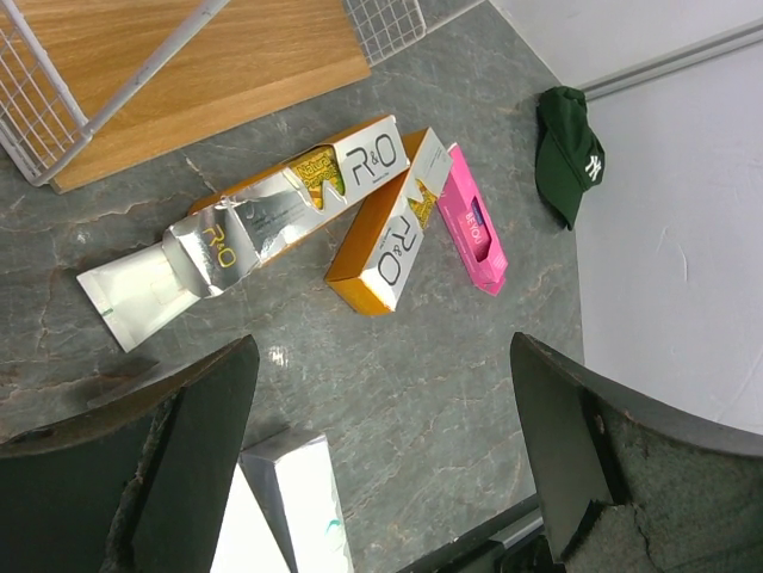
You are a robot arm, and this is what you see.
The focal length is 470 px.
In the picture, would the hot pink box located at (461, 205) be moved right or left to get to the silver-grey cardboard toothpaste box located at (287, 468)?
left
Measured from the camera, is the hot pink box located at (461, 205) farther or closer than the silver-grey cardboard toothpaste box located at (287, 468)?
farther
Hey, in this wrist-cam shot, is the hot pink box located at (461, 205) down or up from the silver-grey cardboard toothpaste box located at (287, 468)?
up
